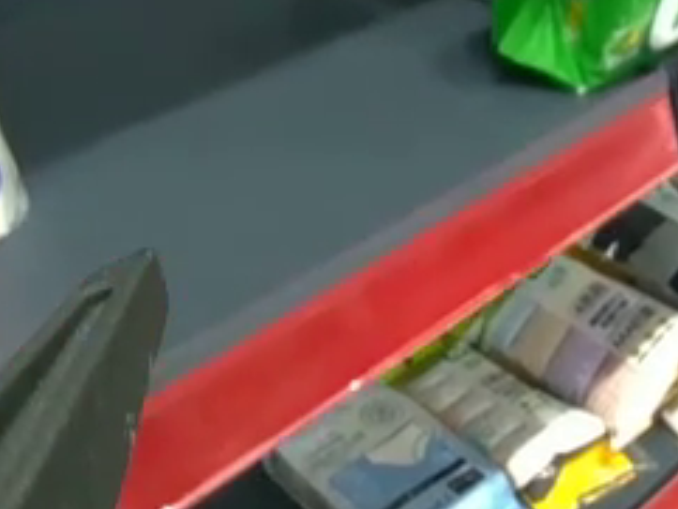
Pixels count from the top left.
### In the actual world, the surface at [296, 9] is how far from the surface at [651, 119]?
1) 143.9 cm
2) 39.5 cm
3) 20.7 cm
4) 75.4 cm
3

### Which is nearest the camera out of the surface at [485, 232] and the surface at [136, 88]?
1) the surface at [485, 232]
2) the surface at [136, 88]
1

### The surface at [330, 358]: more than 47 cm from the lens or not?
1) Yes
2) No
2

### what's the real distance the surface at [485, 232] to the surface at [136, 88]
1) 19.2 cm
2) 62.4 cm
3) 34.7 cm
1

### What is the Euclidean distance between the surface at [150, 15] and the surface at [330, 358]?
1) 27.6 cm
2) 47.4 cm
1

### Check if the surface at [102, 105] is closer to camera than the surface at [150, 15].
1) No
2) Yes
2

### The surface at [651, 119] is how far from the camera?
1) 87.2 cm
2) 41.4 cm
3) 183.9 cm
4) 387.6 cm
2

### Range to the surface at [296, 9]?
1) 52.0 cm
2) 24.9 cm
1

